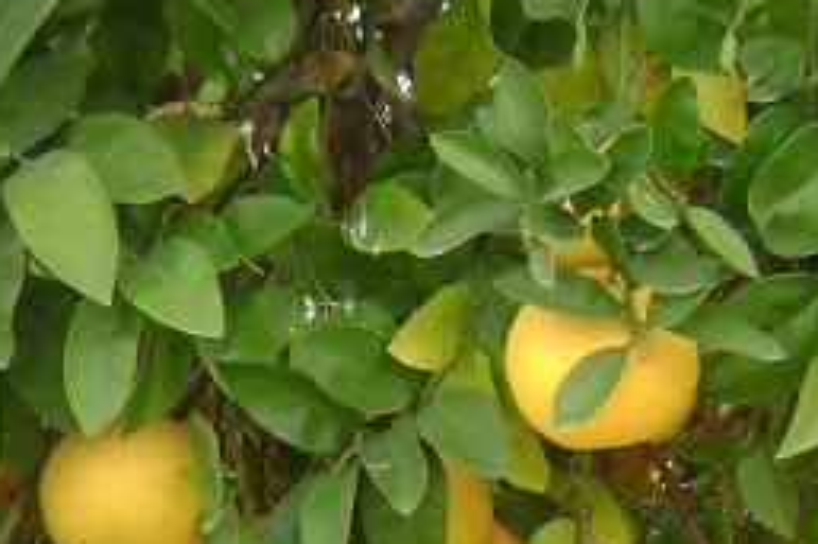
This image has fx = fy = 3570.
[request] the yellow grapefruit at 628,399 how wide
Report lengths in meters. Tell me briefly.
[reply] About 0.11 m.
[request] What's the camera depth reading for the yellow grapefruit at 628,399? Report lengths in meters. Tell me briefly.
[reply] About 1.98 m.
